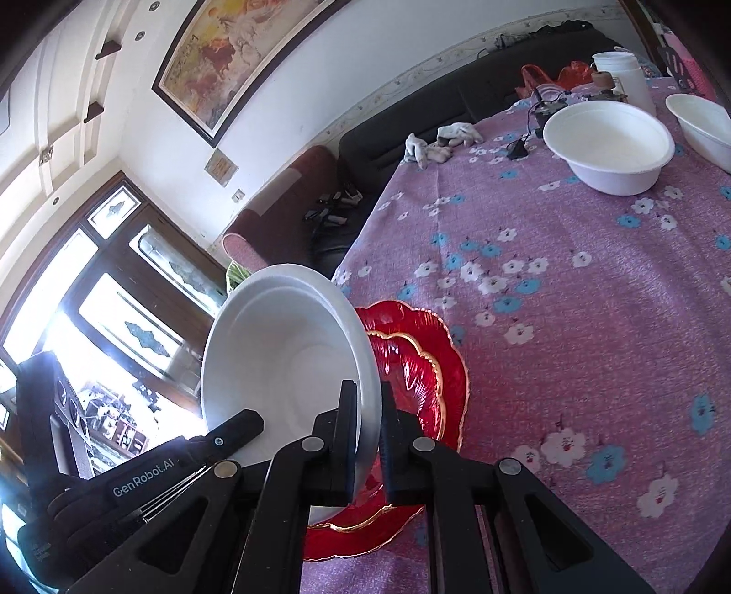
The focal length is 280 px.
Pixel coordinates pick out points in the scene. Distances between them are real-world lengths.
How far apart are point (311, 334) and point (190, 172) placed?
113.29 inches

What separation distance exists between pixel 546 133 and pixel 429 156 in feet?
1.050

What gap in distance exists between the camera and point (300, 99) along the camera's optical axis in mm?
1411

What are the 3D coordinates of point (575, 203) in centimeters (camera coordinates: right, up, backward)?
(21.1, 11.0, -19.9)

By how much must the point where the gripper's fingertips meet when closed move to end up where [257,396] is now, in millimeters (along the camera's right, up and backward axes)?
(-68, -16, -38)

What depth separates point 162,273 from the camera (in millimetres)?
2499

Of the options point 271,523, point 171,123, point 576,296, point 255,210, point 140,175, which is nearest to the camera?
point 271,523

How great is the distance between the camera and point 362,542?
0.370ft

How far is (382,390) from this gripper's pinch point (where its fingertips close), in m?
0.028

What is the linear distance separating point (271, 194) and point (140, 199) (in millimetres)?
2495

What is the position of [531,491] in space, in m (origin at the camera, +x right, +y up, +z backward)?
(0.043, -0.045, -0.051)

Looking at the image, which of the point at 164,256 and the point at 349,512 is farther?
the point at 164,256

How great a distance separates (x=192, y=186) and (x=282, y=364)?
9.711 ft

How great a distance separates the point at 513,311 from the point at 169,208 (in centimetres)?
358.1

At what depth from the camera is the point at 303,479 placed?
0.212 feet

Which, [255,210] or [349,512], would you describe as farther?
[255,210]

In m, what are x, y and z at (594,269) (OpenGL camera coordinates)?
(0.177, 0.035, -0.157)

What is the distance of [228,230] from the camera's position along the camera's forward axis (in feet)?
3.793

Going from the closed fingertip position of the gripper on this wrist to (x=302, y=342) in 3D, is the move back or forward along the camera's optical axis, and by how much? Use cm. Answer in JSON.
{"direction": "forward", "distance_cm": 3.3}

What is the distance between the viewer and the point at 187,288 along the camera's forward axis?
2.704m

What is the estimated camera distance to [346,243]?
1.280 m

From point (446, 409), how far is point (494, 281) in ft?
0.424

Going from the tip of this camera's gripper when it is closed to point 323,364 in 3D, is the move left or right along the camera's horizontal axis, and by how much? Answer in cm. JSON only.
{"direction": "left", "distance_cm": 2.2}

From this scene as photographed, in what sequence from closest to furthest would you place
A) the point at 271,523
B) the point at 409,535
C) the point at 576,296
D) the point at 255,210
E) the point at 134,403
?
1. the point at 271,523
2. the point at 409,535
3. the point at 576,296
4. the point at 255,210
5. the point at 134,403

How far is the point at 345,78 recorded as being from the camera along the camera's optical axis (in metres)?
1.246

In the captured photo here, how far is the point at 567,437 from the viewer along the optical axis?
114mm

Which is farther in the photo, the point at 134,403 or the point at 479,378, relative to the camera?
the point at 134,403
